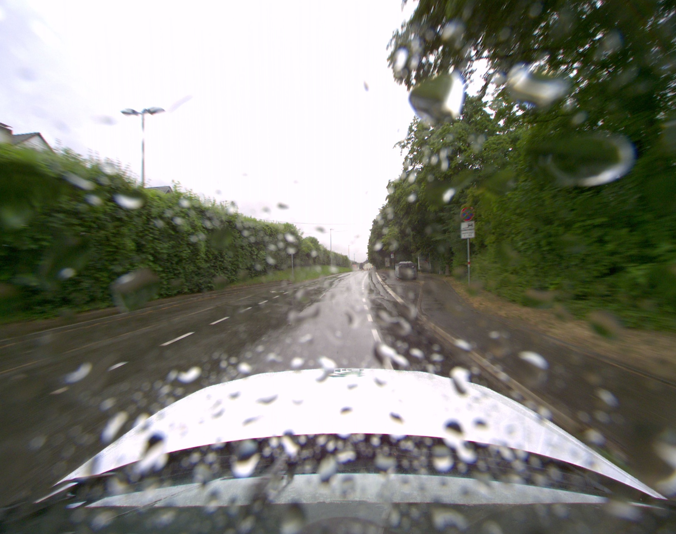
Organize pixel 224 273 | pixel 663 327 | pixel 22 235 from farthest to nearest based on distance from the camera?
pixel 224 273
pixel 22 235
pixel 663 327

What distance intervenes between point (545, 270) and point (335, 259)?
64382 millimetres

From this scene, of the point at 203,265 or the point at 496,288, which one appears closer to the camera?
the point at 496,288

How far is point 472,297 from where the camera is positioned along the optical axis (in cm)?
1020

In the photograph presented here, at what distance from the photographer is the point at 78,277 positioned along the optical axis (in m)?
8.37

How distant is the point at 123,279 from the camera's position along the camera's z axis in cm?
1012

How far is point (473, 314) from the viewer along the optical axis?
740 centimetres

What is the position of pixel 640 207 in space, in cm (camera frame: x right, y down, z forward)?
(664, -130, 623)

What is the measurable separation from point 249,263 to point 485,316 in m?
16.5

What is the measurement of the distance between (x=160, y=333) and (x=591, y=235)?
14.2 m

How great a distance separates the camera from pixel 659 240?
4581 mm

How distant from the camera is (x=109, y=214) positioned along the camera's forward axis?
9.20m

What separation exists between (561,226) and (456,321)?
11.5 ft

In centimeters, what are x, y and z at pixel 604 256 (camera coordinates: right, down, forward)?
(531, -21, 566)

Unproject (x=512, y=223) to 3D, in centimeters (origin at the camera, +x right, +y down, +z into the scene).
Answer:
(515, -126, 836)

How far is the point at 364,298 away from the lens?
12191 mm

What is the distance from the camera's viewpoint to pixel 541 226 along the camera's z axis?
704cm

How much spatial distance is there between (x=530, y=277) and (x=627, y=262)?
208 cm

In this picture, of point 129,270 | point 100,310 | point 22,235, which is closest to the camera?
point 22,235

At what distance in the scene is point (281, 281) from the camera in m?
24.2

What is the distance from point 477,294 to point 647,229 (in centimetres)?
596

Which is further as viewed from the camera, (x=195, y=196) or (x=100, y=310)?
(x=195, y=196)

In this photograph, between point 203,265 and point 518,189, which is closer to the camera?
point 518,189
